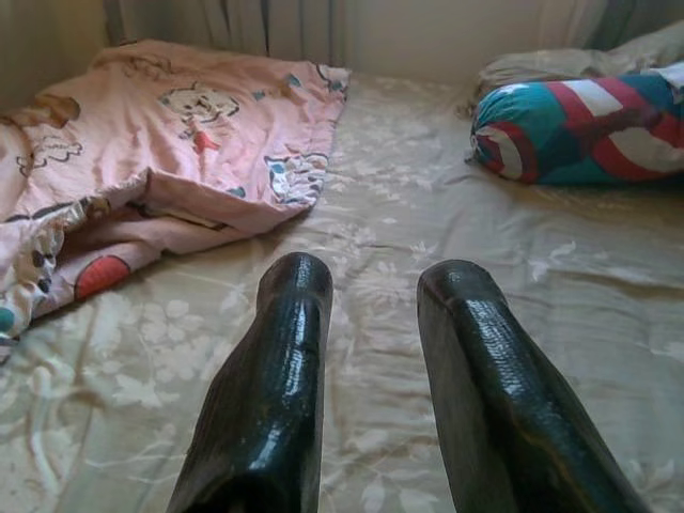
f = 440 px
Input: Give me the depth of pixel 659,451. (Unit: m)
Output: 0.449
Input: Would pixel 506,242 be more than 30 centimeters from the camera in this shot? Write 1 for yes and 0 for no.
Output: 1
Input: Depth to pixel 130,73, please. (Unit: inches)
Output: 41.2
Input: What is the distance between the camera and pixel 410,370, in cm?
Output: 50.4
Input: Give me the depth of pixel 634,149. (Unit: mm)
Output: 800
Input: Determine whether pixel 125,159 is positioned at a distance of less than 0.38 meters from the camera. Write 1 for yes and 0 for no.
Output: 0
